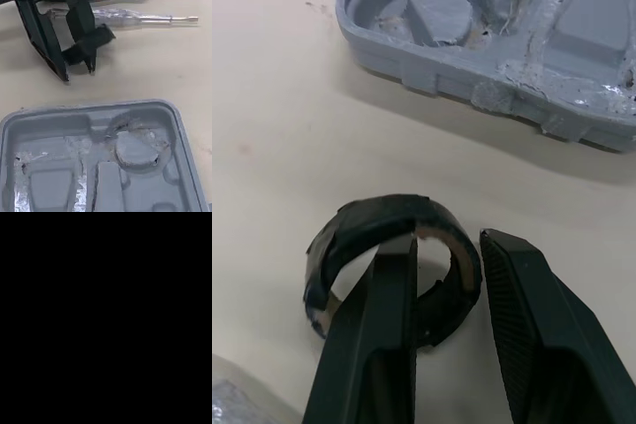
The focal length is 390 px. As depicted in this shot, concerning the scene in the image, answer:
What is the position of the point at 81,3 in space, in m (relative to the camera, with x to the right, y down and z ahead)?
(-0.019, -0.077, 0.298)

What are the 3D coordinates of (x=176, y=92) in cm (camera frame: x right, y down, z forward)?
(5.3, -1.0, 31.2)

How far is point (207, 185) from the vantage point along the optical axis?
26.0 centimetres

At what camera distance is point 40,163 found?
259 mm

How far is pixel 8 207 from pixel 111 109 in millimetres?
98

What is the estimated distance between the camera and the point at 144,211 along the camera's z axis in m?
0.236

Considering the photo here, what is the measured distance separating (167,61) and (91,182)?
0.135 m

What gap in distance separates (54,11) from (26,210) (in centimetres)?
19.4

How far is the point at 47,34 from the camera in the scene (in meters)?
0.301

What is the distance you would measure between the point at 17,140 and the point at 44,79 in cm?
7.0

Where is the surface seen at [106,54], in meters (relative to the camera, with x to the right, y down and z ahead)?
(-0.001, -0.044, 0.340)

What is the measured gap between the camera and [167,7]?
1.256ft

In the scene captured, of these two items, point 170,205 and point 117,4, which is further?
point 117,4

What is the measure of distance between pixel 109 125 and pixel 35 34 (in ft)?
0.305

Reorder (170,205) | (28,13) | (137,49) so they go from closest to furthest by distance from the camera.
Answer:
(170,205)
(28,13)
(137,49)

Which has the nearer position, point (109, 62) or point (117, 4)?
point (109, 62)

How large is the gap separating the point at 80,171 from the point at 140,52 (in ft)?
0.433

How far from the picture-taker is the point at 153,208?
0.238 metres

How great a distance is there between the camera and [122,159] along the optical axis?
0.850 ft

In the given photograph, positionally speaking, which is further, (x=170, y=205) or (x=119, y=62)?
(x=119, y=62)

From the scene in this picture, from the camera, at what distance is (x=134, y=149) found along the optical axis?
0.265m

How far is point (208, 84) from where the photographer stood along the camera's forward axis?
31.8 centimetres

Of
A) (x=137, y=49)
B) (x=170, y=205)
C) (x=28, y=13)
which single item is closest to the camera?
(x=170, y=205)
